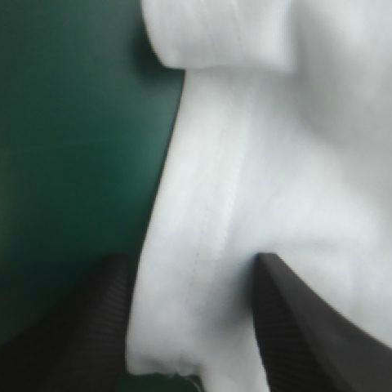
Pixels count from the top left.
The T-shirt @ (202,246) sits 12 millimetres from the gripper's fingertips.
